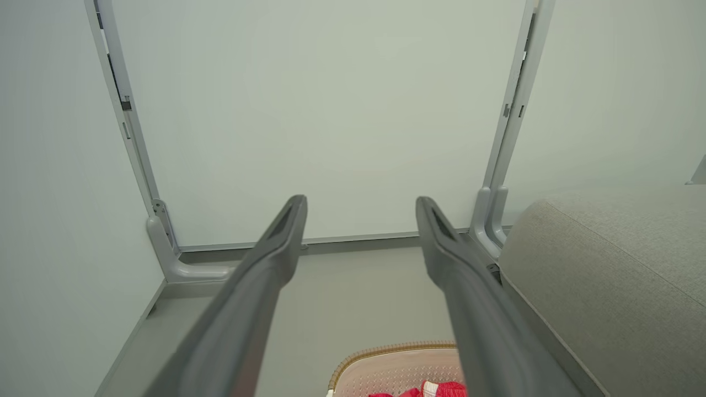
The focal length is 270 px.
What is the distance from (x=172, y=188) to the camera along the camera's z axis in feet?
2.299

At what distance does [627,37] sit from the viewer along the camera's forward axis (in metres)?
0.726

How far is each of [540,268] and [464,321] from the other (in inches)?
24.80

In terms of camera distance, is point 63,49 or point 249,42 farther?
point 249,42

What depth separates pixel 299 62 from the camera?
62.7cm

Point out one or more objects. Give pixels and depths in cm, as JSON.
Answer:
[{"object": "basket", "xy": [385, 364], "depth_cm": 46.2}]

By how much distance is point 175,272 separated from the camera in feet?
2.145

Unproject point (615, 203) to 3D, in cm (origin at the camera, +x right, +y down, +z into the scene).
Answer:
(53.7, 2.6, 53.1)

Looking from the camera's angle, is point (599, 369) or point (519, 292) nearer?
point (599, 369)

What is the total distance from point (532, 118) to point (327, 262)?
2.497ft

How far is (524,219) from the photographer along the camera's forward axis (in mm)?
627

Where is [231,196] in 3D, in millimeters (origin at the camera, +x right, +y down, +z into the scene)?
(-333, 17, 739)

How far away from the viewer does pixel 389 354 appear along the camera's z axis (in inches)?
17.90

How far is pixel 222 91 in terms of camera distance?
62.4cm

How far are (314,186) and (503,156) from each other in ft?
1.928

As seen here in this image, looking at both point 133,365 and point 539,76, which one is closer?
point 133,365

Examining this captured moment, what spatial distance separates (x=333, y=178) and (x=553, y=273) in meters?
0.553

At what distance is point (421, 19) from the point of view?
63.2cm
